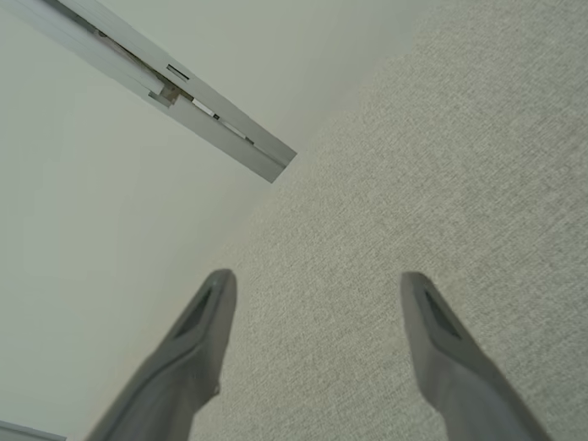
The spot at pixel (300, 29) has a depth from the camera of 25.1 inches.
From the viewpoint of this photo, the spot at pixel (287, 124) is 28.3 inches away.
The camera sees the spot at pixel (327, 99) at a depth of 27.5 inches.
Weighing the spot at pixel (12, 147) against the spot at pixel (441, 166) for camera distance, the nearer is the spot at pixel (441, 166).
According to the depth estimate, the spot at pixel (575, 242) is 6.1 inches from the camera.
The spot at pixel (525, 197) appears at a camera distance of 7.1 inches.
